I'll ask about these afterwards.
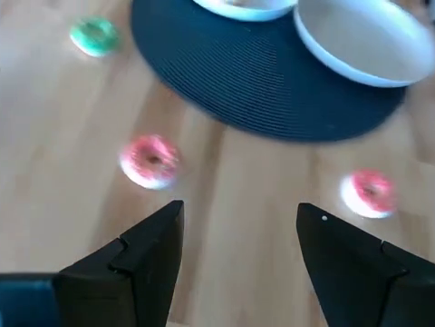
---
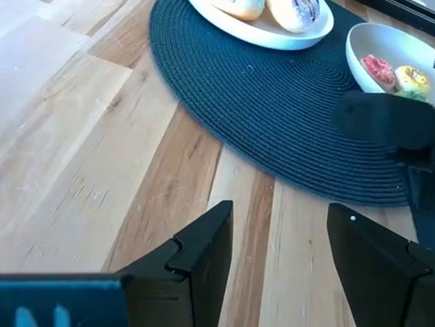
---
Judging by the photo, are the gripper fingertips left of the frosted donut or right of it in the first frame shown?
Right.
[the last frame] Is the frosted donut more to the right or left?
Right.
